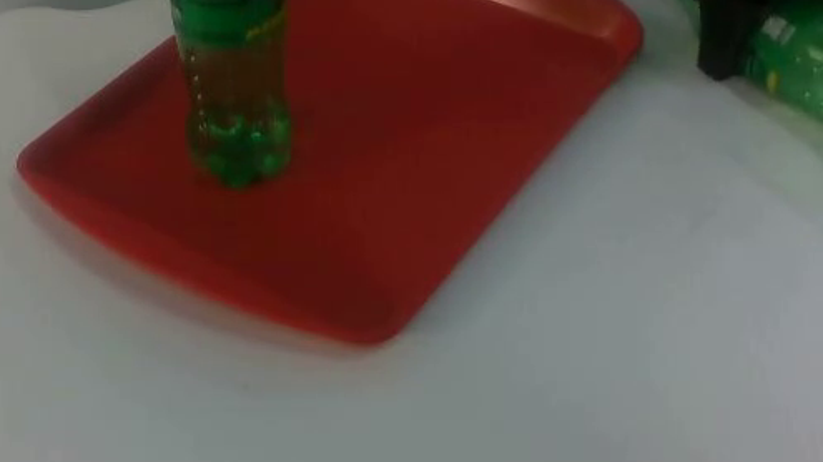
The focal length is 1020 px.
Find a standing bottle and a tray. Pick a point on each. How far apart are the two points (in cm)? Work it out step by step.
Standing bottle: at (236, 72), depth ≈ 53.7 cm
Tray: at (458, 205), depth ≈ 58.3 cm
Difference across the image ≈ 13.8 cm
Depth difference = 58.3 - 53.7 = 4.6 cm
Total distance = √(difference across the image² + depth difference²) = √(13.8² + 4.6²) = 14.5 cm
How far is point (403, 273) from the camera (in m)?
0.55
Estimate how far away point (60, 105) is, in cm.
65.2
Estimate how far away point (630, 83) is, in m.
0.66
